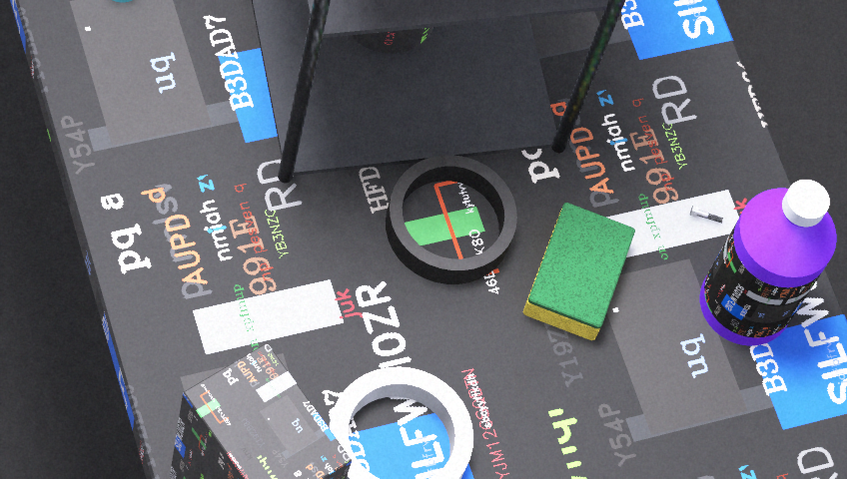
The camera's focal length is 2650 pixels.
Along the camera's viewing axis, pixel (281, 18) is 2.02 metres out.
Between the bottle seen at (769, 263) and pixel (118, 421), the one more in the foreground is the bottle seen at (769, 263).
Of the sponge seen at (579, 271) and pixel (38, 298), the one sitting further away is pixel (38, 298).
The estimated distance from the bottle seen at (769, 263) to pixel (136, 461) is 0.88 metres.
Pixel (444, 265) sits 1.92 metres from the camera.
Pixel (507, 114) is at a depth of 2.01 metres.
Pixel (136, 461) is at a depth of 2.53 metres.
